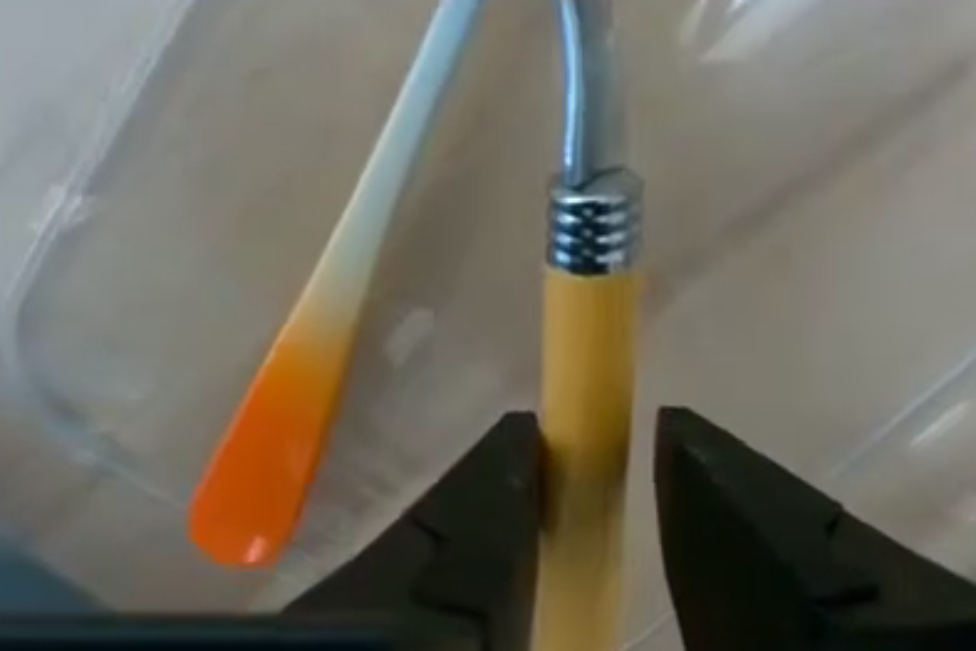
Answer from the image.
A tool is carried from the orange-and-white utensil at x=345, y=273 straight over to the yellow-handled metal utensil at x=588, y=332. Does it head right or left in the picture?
right
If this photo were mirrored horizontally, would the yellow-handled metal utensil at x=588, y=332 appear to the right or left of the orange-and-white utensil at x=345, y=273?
left
